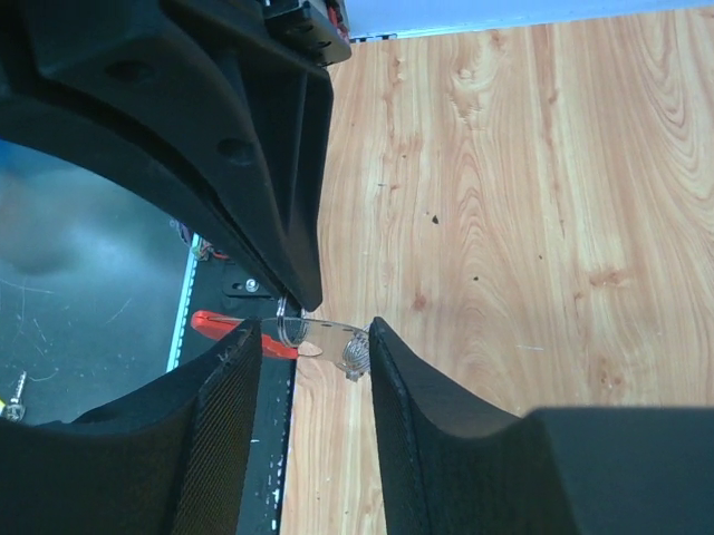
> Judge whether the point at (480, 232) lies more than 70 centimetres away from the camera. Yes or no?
No
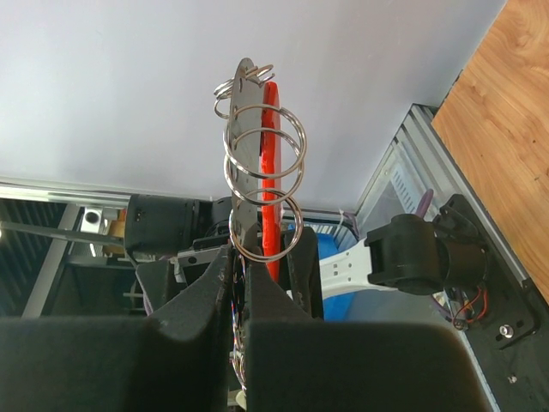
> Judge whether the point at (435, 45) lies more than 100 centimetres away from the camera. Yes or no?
No
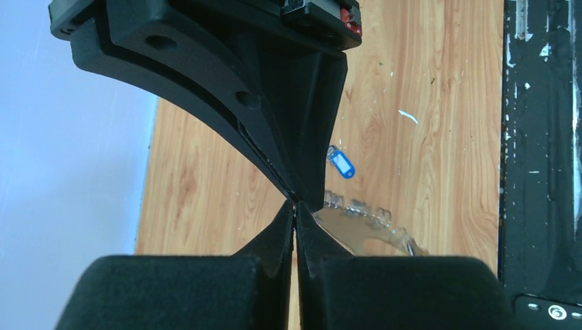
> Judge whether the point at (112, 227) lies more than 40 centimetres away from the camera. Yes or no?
Yes
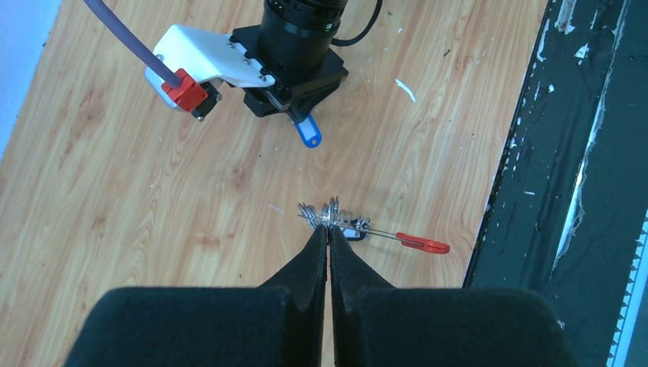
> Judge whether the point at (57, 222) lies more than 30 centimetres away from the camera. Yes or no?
Yes
